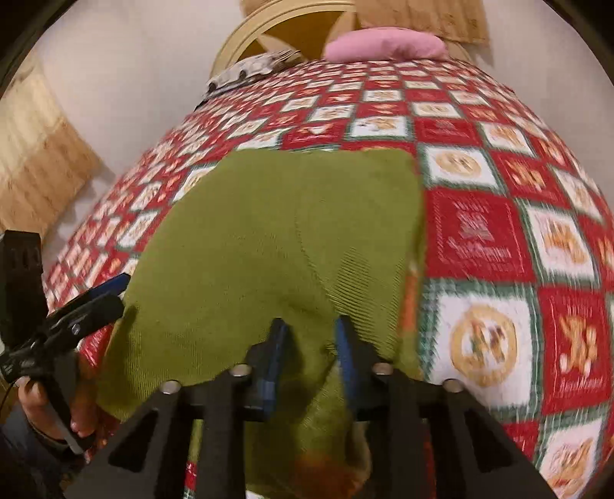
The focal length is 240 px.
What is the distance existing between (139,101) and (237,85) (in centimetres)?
103.2

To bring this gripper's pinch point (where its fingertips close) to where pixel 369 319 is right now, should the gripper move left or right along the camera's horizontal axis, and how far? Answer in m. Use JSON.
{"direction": "right", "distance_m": 0.033}

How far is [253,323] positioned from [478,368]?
0.136 metres

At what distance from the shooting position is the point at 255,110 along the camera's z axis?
519 mm

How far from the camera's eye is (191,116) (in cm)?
96.6

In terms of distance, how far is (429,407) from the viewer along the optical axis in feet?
0.202

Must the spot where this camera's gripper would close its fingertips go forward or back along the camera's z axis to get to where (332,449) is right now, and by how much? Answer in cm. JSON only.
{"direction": "back", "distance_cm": 3.7}

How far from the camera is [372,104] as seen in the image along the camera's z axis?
1.167 feet

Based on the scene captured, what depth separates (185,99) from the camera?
4.878 ft

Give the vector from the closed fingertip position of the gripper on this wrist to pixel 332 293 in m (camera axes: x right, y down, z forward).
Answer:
(0.013, -0.019, 0.006)

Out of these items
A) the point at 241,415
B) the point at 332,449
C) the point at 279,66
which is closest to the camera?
the point at 241,415

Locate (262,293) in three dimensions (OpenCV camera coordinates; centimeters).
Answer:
(-2.8, 1.9, 14.0)

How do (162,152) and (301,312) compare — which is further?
(162,152)

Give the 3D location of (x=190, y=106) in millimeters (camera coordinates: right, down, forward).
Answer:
(-1055, -1389, 1558)

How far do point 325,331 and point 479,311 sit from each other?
0.099 metres

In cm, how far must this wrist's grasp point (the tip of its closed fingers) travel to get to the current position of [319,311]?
1.1

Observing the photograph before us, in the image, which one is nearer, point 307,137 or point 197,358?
point 197,358

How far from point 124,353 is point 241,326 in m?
0.088

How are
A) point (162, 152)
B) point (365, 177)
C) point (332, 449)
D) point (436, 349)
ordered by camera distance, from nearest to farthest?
point (332, 449)
point (436, 349)
point (365, 177)
point (162, 152)

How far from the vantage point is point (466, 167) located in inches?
7.61

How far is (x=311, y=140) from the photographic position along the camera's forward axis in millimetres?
302

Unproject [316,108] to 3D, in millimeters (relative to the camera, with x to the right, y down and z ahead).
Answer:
(14, -310, 400)

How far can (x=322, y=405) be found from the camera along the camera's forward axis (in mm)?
107

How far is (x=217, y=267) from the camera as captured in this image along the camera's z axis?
0.148 meters

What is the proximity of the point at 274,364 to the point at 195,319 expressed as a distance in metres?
0.074

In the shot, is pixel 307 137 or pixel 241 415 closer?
pixel 241 415

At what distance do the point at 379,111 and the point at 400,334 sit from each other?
0.366 meters
